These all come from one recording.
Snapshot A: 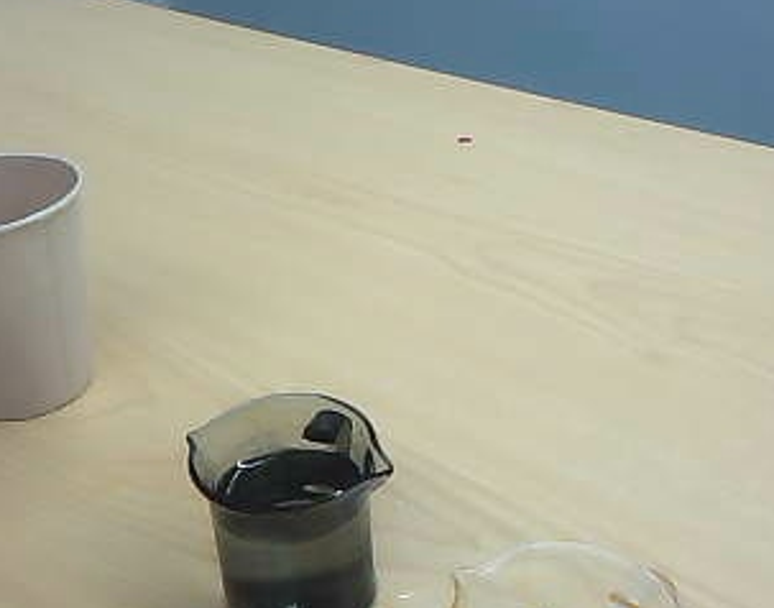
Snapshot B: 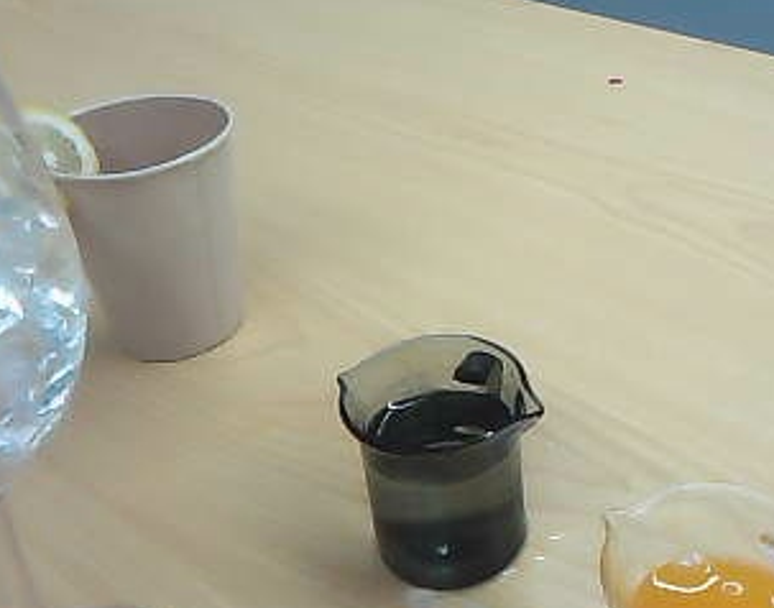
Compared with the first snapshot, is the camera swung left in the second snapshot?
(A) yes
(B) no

A

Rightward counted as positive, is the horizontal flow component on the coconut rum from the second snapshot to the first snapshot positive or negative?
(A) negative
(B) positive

A

